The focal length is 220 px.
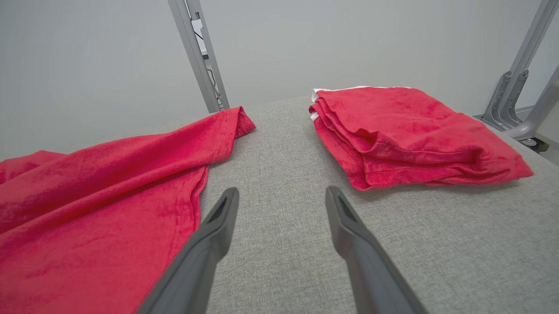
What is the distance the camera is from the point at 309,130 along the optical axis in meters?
0.272

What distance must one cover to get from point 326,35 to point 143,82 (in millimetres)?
522

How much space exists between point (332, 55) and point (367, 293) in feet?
2.169

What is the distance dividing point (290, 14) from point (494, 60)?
2.329ft

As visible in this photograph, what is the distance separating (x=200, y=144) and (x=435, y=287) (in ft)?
0.783

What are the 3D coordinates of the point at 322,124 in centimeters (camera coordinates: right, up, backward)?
(4.9, 3.4, -23.2)

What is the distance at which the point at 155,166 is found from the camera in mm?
227

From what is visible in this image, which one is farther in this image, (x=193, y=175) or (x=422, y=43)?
(x=422, y=43)

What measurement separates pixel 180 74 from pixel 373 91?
0.525 metres

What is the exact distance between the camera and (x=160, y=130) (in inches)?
13.77

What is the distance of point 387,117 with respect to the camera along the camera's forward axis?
0.215 metres

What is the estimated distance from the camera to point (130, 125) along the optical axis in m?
0.649

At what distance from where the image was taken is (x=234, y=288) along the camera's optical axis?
133mm

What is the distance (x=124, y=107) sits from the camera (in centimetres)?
61.7

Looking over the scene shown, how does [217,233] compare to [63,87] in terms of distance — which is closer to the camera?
[217,233]

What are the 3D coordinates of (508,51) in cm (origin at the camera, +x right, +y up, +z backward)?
(76.9, 35.3, -66.8)

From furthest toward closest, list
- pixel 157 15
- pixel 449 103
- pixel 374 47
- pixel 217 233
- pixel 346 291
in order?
1. pixel 449 103
2. pixel 374 47
3. pixel 157 15
4. pixel 346 291
5. pixel 217 233

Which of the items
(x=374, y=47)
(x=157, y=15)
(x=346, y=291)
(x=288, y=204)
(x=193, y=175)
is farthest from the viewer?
(x=374, y=47)

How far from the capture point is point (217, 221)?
8.2 centimetres

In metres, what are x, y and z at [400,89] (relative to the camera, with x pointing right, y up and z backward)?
(0.161, 0.088, -0.278)

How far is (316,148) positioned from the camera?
9.37 inches

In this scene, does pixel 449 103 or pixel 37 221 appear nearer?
pixel 37 221
